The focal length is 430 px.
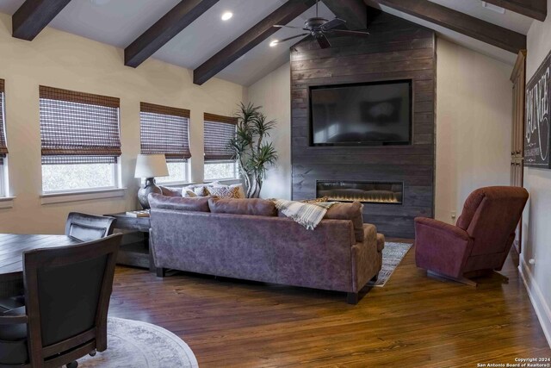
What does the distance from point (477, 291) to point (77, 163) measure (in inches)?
184

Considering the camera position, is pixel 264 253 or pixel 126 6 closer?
pixel 264 253

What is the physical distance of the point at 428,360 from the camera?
2.68 meters

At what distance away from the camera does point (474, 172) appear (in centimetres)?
679

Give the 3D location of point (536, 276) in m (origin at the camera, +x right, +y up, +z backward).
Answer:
(2.26, -0.80, -3.69)

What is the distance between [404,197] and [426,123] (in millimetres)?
1215

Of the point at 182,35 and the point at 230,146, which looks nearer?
the point at 182,35

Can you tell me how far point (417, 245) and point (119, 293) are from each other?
123 inches

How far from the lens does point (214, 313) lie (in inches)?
141

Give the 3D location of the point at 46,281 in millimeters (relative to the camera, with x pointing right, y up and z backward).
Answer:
(-956, -407, -1778)

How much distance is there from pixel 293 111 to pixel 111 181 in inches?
134

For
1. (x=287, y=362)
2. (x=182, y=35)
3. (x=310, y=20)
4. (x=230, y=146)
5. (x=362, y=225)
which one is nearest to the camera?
(x=287, y=362)

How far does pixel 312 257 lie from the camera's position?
149 inches

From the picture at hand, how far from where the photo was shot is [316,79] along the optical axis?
7.39m

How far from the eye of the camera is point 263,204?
3994 mm

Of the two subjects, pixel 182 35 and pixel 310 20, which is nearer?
pixel 310 20

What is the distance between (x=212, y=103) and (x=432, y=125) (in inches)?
147

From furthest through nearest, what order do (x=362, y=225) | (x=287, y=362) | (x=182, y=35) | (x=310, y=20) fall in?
1. (x=182, y=35)
2. (x=310, y=20)
3. (x=362, y=225)
4. (x=287, y=362)

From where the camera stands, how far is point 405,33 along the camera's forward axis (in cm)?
672

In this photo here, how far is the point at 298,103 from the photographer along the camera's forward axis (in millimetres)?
7547

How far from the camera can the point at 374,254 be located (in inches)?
164

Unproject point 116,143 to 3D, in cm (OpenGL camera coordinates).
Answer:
(-212, 54, -566)

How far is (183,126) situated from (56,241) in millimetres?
4596
